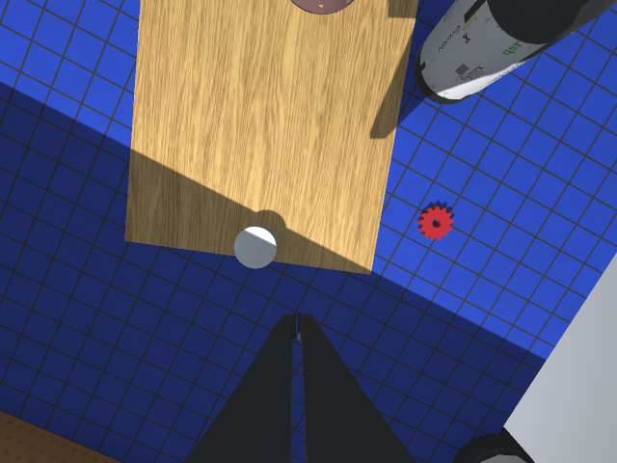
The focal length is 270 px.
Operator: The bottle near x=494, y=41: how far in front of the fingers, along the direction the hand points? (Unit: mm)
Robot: 48 mm.
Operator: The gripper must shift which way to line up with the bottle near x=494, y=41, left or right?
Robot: Right.
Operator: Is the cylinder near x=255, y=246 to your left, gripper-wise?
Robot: Yes.
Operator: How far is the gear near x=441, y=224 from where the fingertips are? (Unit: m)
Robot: 0.202 m.
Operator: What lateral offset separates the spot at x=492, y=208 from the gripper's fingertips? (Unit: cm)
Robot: Right by 20.5 cm.
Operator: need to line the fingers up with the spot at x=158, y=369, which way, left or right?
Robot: Left.
